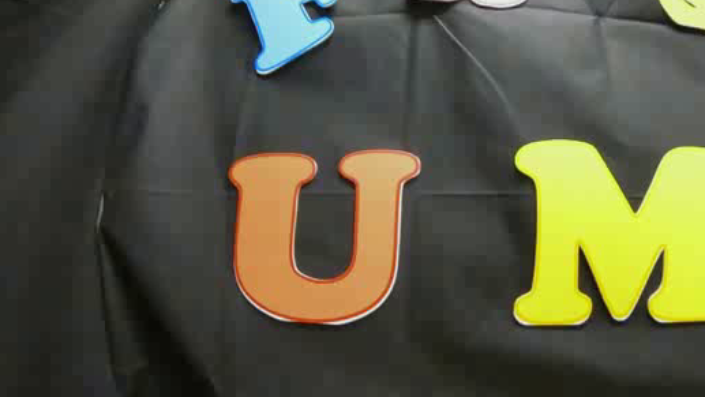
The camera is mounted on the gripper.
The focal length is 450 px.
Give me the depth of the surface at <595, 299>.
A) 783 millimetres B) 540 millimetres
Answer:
B
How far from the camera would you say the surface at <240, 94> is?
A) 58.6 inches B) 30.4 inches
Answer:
B
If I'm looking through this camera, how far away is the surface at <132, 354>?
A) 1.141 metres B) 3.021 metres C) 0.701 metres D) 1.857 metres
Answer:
C
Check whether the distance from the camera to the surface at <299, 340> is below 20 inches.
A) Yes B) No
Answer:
B
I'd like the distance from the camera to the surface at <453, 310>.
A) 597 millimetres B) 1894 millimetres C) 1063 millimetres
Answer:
A
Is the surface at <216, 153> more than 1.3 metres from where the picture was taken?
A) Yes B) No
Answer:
B
